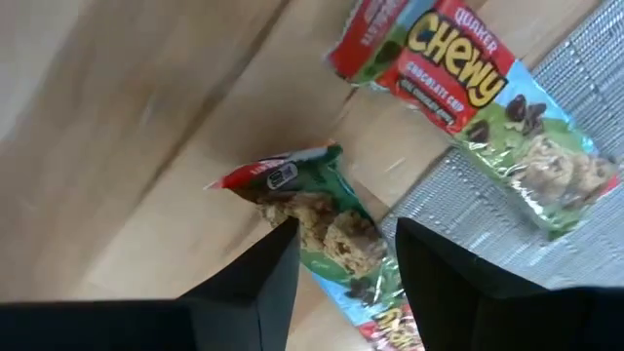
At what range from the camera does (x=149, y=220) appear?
118 mm

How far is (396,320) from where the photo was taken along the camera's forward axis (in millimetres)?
133

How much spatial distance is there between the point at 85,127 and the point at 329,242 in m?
0.09

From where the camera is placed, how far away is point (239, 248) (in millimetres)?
127

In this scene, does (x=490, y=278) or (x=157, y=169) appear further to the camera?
(x=157, y=169)

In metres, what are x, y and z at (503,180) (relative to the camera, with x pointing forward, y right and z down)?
(0.124, 0.073, 0.002)

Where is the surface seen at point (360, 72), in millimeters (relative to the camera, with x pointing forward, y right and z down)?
(105, 14, -34)

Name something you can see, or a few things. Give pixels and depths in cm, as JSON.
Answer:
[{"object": "red-green granola bar", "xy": [327, 229], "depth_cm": 11.4}]

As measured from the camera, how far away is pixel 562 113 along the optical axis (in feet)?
0.38

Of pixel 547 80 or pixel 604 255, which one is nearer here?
pixel 547 80

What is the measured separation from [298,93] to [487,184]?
8.6 centimetres

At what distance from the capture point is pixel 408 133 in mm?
116

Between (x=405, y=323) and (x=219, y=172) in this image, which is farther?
(x=405, y=323)

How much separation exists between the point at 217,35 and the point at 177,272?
0.09m

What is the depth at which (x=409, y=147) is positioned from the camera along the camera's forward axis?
4.67 inches

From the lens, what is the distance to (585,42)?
110 mm

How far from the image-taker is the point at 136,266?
12.5 centimetres
